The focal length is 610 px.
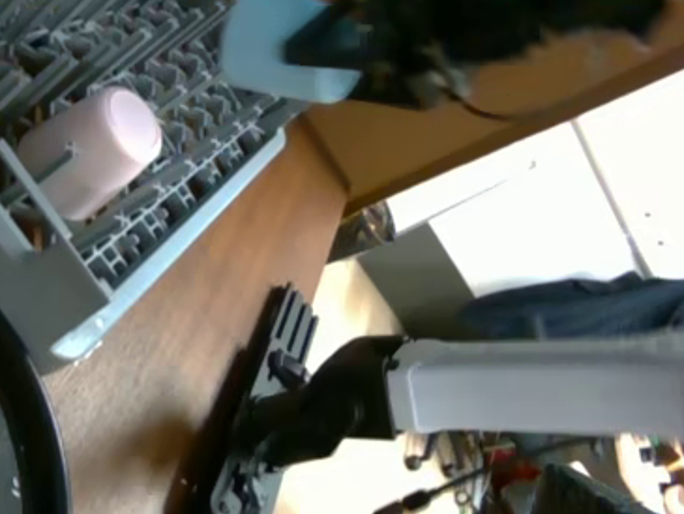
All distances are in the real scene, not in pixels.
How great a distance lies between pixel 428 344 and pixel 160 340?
221 mm

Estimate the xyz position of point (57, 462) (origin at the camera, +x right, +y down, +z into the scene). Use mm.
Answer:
(-180, 130, 357)

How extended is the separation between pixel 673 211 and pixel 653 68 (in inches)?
75.16

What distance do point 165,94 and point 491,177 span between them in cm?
214.1

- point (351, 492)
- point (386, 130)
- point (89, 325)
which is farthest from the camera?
point (351, 492)

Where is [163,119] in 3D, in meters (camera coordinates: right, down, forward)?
(-0.179, -0.139, 0.598)

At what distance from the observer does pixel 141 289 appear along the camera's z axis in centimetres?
46.8

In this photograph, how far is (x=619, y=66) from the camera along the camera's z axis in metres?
0.806

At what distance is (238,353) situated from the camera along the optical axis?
0.596m

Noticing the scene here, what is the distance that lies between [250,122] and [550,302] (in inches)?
81.84

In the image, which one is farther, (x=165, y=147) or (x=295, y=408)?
(x=165, y=147)

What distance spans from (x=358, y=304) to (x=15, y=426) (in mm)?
2359

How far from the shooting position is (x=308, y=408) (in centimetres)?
48.4

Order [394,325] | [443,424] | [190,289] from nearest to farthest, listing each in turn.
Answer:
[443,424] < [190,289] < [394,325]

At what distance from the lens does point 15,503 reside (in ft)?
1.112

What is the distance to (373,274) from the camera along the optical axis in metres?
2.868

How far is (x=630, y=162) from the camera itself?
246.6 cm

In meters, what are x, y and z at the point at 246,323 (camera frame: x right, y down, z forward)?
(-0.100, 0.069, 0.624)

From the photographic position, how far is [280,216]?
30.41 inches

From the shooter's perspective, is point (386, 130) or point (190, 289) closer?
point (190, 289)

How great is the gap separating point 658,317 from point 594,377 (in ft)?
7.497

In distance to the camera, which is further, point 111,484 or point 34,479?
point 111,484

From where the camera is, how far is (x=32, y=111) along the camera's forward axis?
0.467m
